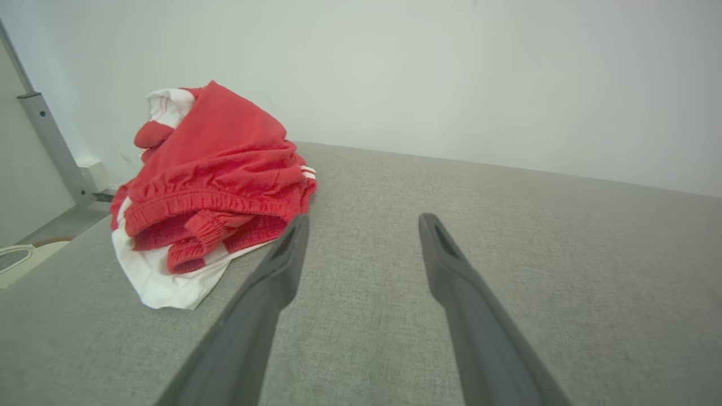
Input: Does the garment at <216, 193> fit in 43 centimeters of space side to side? (yes/no)
Output: yes
Input: Camera distance of the garment at <216, 193> (cm)? No need to be exact.
Output: 22
